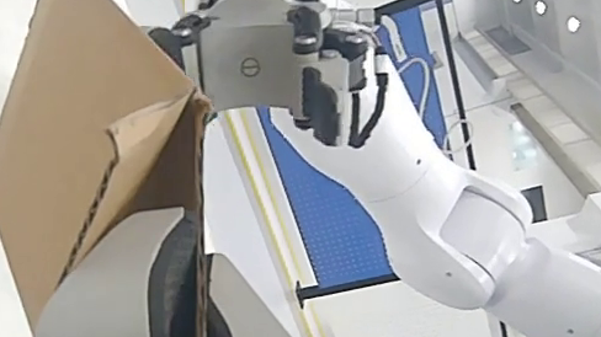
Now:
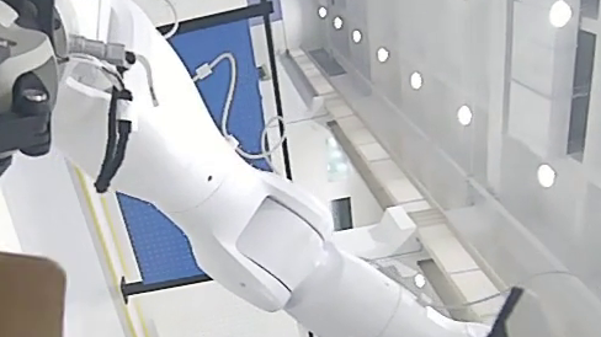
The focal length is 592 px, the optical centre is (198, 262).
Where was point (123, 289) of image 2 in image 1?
[299, 293]
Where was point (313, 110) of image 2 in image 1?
[493, 94]
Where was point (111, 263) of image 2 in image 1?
[285, 267]
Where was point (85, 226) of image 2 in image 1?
[259, 229]
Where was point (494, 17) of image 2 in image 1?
out of view
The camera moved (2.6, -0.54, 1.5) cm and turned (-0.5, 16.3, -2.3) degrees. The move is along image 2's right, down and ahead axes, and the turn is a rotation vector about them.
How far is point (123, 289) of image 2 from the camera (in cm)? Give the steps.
Same point in image 1: (299, 293)
Lens distortion: small
With the camera's turn undone = (299, 293) rotated by (0.5, -16.3, 2.3) degrees = (128, 288)
Parallax in x = 128 - 123 = 5 px, too small to triangulate
Depth by eye ~ 338.9 cm
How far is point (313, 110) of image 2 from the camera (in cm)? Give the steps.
Same point in image 1: (493, 94)
Lens distortion: small
With the camera's turn undone = (493, 94) rotated by (0.5, -16.3, 2.3) degrees = (311, 112)
Parallax in x = 311 - 313 = -2 px, too small to triangulate
Depth by eye ~ 674.6 cm
